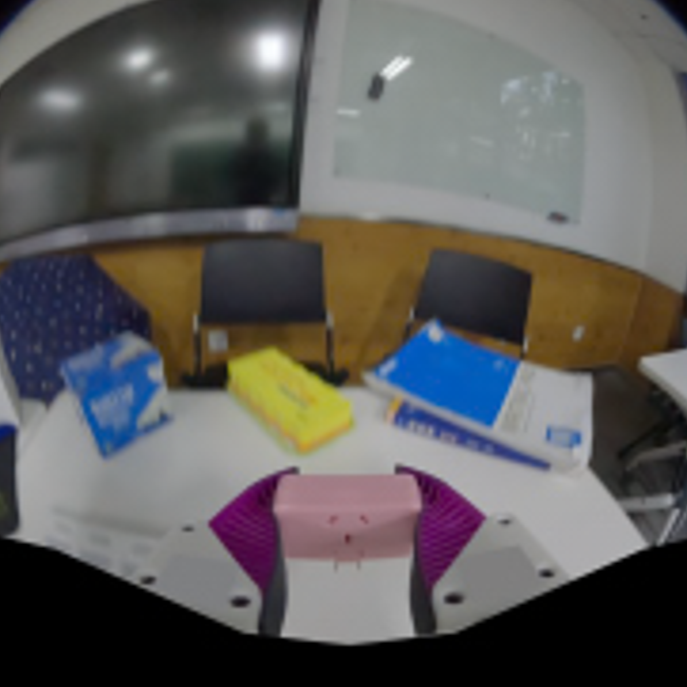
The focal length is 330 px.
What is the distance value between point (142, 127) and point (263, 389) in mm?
1164

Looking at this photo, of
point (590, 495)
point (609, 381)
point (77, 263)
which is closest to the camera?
point (590, 495)

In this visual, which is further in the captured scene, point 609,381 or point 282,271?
point 609,381

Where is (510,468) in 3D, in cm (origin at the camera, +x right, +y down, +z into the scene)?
(19.0, 14.3, 32.5)

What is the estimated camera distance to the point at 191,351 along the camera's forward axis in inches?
55.89

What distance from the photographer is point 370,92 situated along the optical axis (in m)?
1.057

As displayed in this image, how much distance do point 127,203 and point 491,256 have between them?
165.3 centimetres

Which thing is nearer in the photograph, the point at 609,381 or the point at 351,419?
the point at 351,419

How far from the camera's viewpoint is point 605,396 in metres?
1.925

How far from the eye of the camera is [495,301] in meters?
1.153

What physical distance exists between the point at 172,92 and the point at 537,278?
1.986m

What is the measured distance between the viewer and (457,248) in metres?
1.455

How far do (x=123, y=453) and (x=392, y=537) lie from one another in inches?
12.63

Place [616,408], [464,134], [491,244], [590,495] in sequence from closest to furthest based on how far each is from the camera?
[590,495], [464,134], [491,244], [616,408]

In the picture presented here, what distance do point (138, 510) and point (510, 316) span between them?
1.246 m

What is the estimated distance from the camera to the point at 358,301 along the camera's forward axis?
4.877 ft

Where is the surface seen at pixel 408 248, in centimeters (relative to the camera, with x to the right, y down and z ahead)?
(28.4, -42.0, 141.1)

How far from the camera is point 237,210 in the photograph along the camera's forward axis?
108.4 centimetres

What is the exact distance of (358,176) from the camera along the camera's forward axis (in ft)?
4.078

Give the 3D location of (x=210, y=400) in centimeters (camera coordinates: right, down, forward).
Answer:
(-17.1, 7.3, 39.9)

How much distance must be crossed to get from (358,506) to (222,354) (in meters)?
1.452

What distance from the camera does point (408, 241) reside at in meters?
1.395

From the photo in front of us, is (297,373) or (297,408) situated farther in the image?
(297,373)
